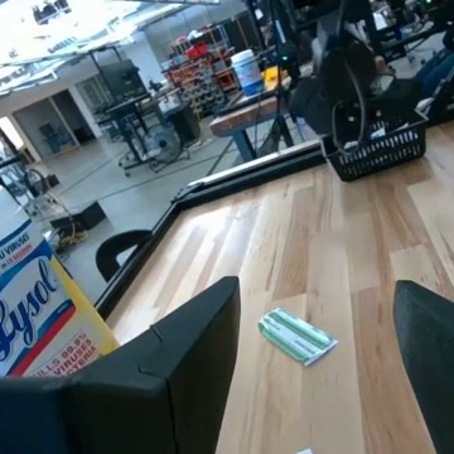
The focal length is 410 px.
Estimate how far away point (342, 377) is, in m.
0.311
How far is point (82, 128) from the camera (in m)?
4.667
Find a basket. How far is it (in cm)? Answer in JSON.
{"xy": [392, 149], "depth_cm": 62.7}
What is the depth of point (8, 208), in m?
0.312
